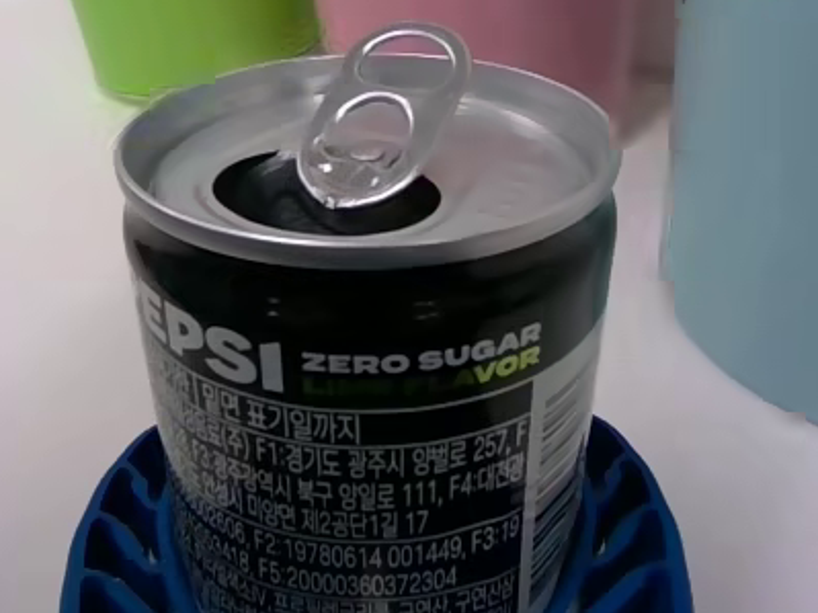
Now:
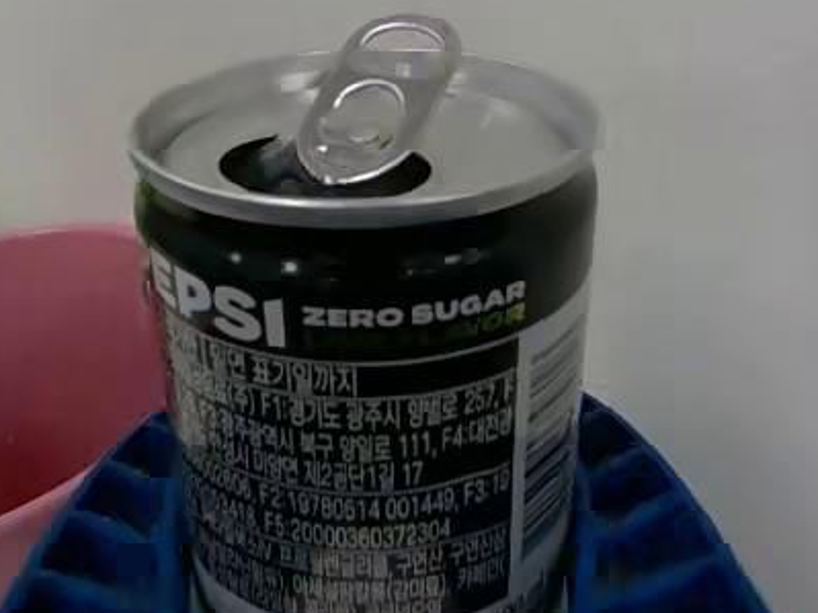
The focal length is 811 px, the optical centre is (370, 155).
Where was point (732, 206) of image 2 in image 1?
out of view
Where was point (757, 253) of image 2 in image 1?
out of view
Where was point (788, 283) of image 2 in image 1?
out of view
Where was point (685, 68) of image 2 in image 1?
out of view
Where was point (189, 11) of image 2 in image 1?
out of view
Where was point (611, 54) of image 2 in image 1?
out of view
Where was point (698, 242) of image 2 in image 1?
out of view
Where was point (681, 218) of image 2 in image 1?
out of view
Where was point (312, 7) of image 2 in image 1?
out of view
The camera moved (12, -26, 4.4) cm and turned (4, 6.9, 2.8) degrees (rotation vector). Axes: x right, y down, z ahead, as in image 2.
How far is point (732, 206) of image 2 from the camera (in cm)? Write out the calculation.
Match in image 1: out of view, so can't triangulate
Depth by eye ≈ 21.9 cm
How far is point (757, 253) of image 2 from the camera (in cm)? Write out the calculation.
Match in image 1: out of view, so can't triangulate
Depth by eye ≈ 22.1 cm
